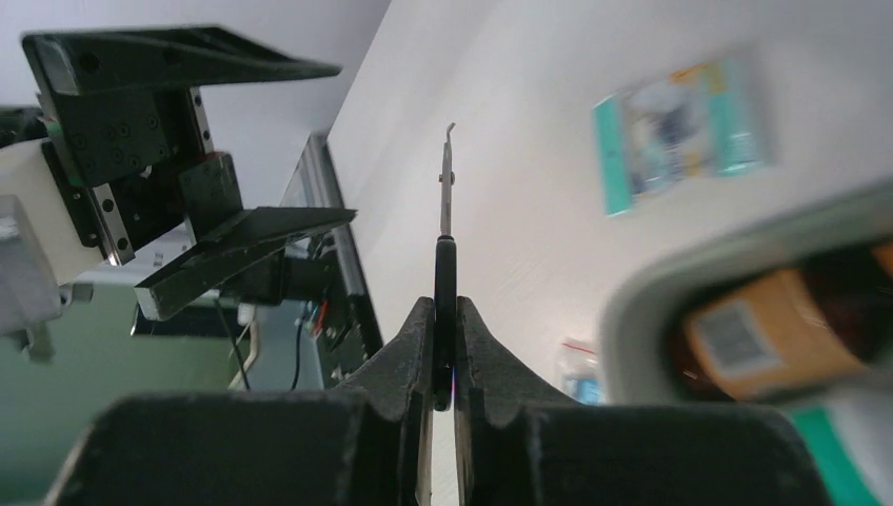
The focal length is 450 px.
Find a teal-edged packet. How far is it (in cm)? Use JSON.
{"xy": [677, 131], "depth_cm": 25.3}
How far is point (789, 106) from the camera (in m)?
0.225
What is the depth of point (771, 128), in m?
0.229
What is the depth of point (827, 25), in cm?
21.7
